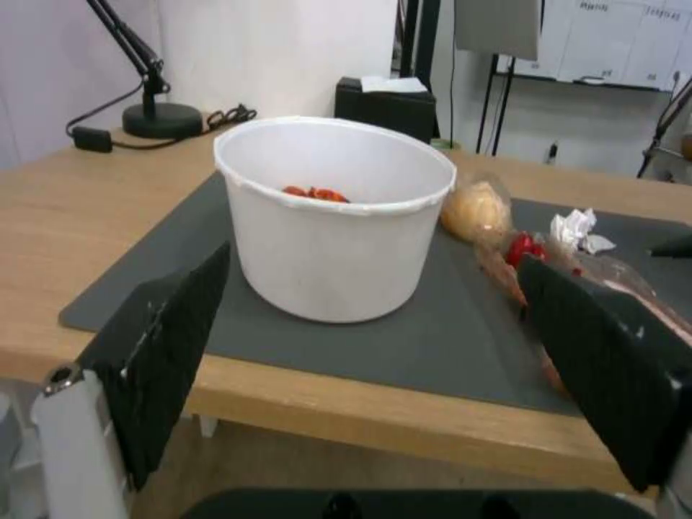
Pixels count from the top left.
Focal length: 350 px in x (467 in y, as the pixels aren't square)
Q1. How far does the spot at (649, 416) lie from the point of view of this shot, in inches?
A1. 2.9in.

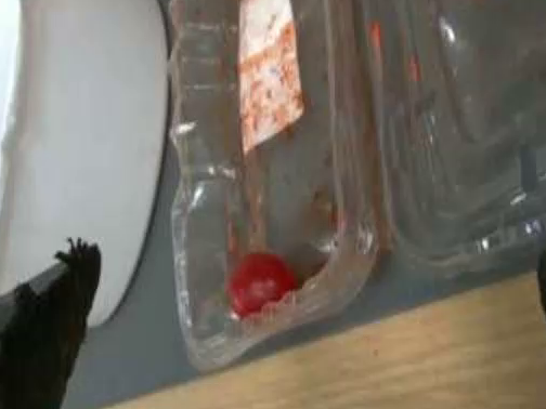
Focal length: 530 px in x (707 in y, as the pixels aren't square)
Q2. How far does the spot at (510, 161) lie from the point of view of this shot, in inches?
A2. 5.9in.

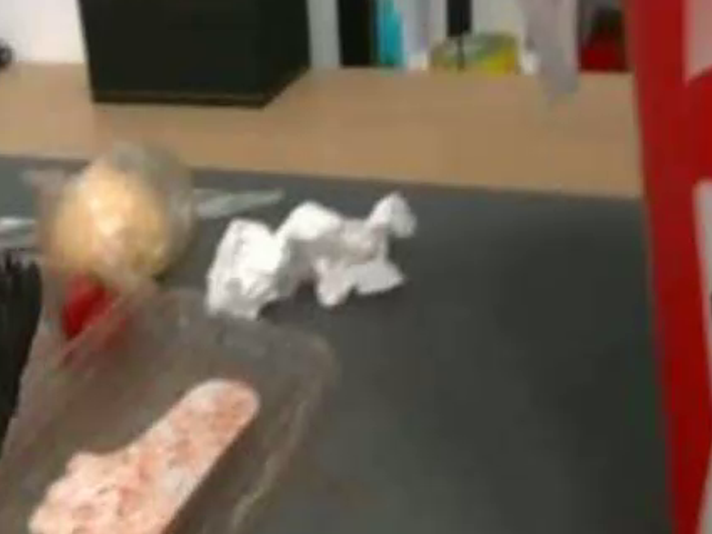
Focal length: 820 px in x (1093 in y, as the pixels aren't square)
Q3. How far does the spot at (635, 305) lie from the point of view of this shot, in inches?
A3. 17.4in.

